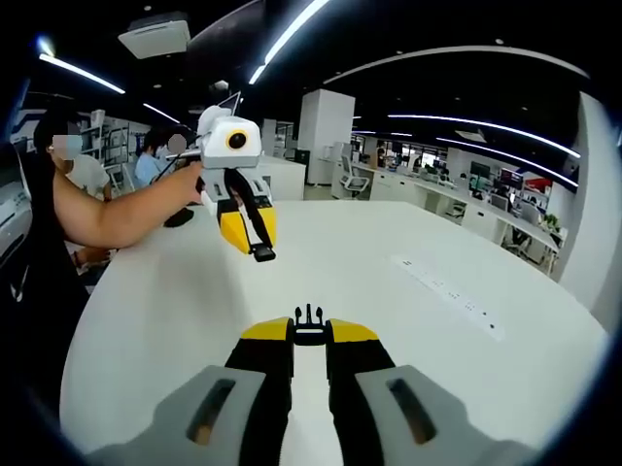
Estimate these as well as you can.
Checking pixel column 285, row 64 against pixel column 196, row 236, the one with less depth is pixel column 196, row 236.
From the viewpoint of this photo, pixel column 473, row 274 is 37 cm away.
Measured in 3D, the distance from pixel column 261, row 239 to pixel column 261, row 200 is 5 cm.
Relative to the camera, pixel column 261, row 239 sits at a depth of 22 cm.
